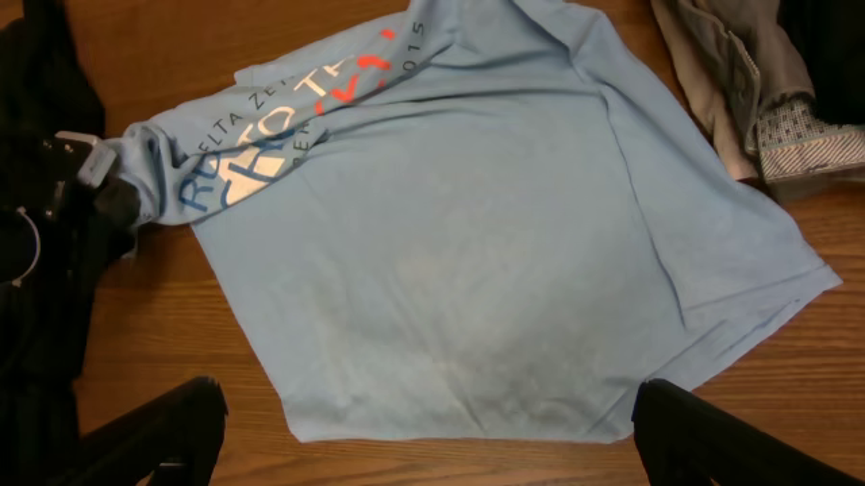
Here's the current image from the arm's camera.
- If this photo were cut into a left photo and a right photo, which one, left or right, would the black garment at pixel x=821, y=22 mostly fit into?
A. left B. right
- B
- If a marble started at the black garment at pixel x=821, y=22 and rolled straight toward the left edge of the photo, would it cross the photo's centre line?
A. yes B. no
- A
